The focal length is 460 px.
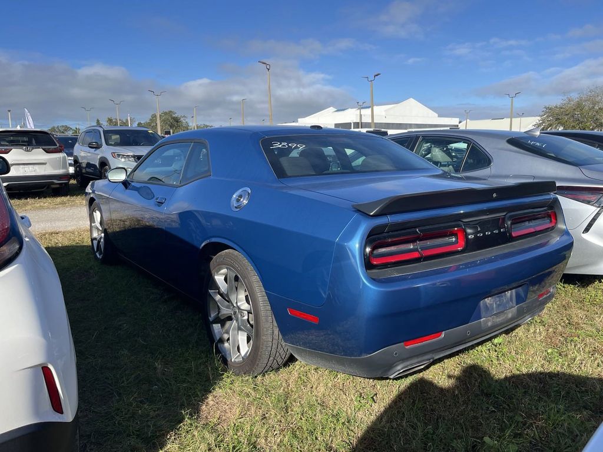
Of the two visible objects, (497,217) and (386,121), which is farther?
(386,121)

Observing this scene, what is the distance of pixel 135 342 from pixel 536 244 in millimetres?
2687

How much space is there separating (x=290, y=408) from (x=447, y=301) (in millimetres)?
1026

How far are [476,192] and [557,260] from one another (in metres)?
0.77

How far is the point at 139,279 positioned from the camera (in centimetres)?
455

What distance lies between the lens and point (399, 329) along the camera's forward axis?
2.01 m

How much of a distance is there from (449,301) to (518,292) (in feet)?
2.03

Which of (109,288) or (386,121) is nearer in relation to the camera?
(109,288)

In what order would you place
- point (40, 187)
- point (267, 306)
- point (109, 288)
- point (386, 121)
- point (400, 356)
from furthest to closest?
point (386, 121)
point (40, 187)
point (109, 288)
point (267, 306)
point (400, 356)

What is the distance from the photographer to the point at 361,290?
6.30 feet

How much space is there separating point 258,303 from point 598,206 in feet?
9.19

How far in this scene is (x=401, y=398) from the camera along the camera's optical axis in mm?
2523

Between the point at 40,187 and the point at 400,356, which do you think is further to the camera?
the point at 40,187

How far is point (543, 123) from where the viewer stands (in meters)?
43.5

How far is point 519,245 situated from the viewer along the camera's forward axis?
250 cm

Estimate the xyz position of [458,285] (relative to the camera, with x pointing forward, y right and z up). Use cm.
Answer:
(210, 72, -27)

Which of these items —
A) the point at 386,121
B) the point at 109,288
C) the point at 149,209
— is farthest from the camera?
the point at 386,121

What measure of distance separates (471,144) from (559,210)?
2.02 metres

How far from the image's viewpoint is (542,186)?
8.78ft

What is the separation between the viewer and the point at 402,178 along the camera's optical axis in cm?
280

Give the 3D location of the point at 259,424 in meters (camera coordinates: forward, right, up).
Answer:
(2.32, -0.21, -1.01)

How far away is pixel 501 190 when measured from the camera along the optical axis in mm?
2430

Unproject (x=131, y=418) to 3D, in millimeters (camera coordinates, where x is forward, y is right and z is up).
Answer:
(2383, -887, -1007)
